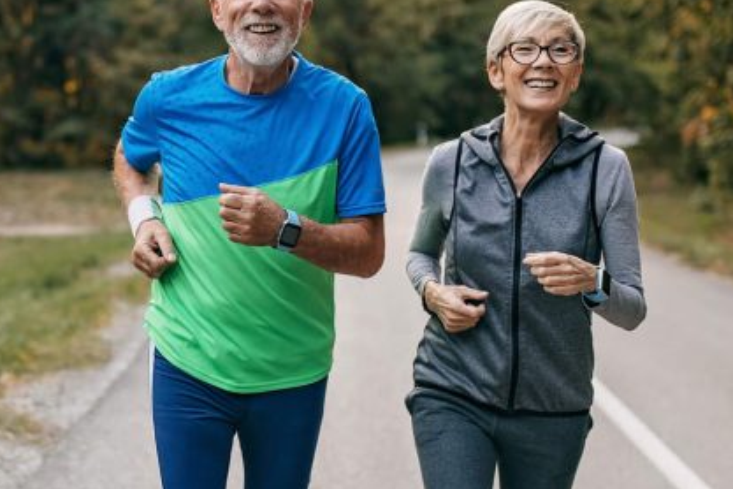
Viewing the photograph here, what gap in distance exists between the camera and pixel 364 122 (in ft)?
11.2

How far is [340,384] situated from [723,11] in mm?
13115

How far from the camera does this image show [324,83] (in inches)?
133

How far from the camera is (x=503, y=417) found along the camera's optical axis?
11.0 feet

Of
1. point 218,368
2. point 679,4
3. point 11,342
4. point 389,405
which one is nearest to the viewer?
point 218,368

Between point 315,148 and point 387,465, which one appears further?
point 387,465

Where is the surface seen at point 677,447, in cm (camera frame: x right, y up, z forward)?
(176, -116, 759)

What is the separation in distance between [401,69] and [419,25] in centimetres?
1387

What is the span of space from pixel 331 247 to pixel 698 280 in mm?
13542

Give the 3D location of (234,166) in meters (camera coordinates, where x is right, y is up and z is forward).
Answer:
(-0.34, 0.20, 3.30)

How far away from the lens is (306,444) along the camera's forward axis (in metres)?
3.41

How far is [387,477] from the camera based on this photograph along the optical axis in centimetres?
679

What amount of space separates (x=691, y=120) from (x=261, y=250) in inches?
932

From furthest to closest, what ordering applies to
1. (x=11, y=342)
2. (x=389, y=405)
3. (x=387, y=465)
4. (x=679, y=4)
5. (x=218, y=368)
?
(x=679, y=4) > (x=11, y=342) > (x=389, y=405) > (x=387, y=465) > (x=218, y=368)

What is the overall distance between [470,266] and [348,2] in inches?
1955

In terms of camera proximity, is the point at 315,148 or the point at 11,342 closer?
the point at 315,148

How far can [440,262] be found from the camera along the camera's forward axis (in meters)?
3.70

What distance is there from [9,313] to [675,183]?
2345 centimetres

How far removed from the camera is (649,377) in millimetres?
9696

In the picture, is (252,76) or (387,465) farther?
(387,465)

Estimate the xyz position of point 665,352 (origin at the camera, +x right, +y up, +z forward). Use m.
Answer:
(2.39, -0.88, 10.77)

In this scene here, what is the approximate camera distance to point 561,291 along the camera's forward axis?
3261 millimetres

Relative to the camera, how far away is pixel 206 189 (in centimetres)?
331
